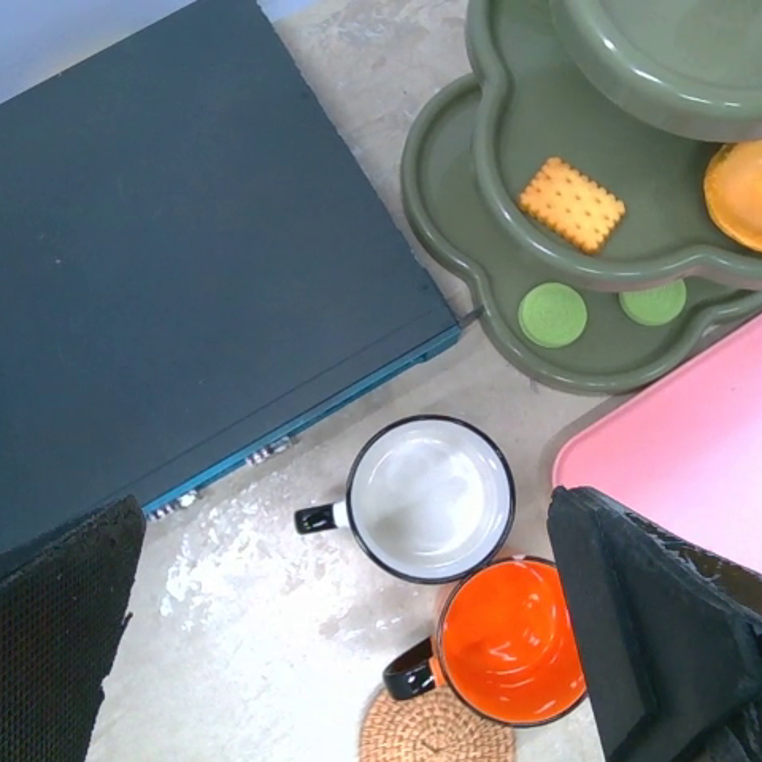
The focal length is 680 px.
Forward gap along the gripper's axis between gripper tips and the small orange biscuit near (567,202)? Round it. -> 8 inches
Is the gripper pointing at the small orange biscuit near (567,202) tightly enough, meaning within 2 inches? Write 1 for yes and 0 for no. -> 0
